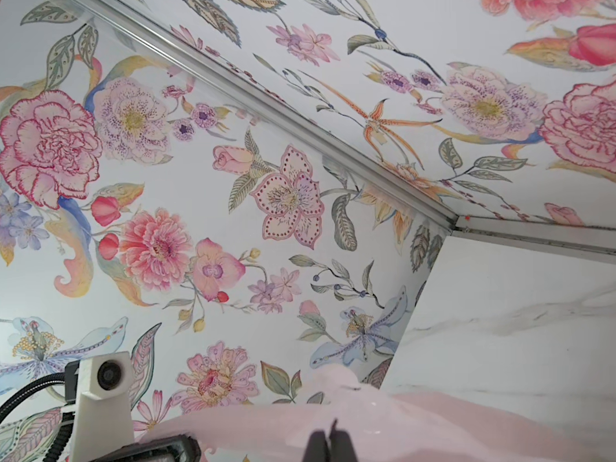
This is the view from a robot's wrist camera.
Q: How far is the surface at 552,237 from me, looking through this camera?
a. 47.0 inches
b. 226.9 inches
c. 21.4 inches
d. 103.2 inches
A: c. 21.4 inches
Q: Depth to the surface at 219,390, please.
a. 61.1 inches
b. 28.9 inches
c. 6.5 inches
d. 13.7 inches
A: b. 28.9 inches
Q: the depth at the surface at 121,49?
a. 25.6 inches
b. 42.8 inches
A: a. 25.6 inches
